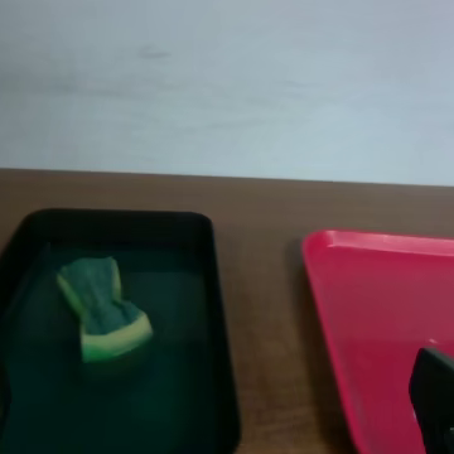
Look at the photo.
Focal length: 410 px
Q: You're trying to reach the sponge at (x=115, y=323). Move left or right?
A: That's left.
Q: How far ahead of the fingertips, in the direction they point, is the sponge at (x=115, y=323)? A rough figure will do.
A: Looks like 0.17 m.
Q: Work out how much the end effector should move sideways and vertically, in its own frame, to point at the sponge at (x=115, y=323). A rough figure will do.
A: Move the gripper 0.07 m to the left and 0.13 m down.
